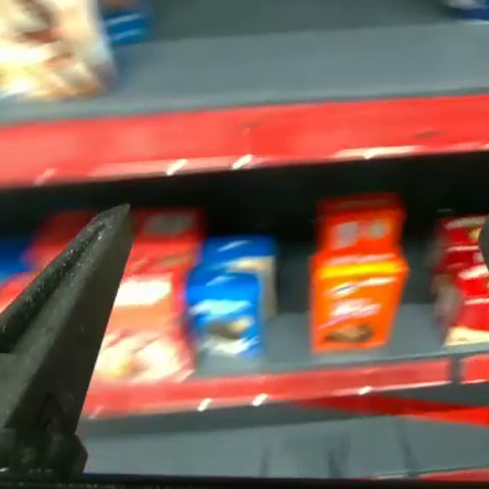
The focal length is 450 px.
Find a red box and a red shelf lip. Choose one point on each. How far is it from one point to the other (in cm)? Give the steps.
Red box: pixel (360, 218), depth ≈ 60.1 cm
Red shelf lip: pixel (74, 150), depth ≈ 32.7 cm
Gap in the image plane ≈ 26.7 cm
Depth gap = 60.1 - 32.7 = 27.4 cm
Straight-line distance = √(gap in the image plane² + depth gap²) = √(26.7² + 27.4²) = 38.3 cm
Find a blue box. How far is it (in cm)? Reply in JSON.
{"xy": [222, 294], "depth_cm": 56.3}
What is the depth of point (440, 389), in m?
0.99
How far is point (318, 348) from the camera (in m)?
0.64
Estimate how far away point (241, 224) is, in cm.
80.8
